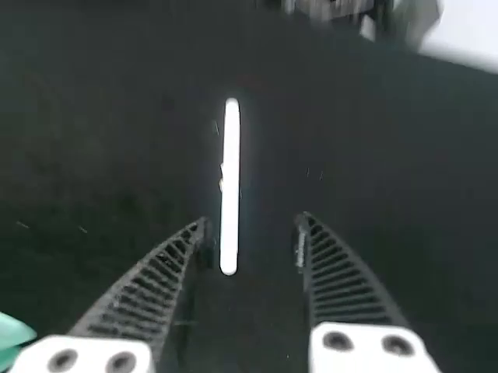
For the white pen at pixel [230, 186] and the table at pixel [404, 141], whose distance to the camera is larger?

table

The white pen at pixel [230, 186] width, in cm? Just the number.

1.6

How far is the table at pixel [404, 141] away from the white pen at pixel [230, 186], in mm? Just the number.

172

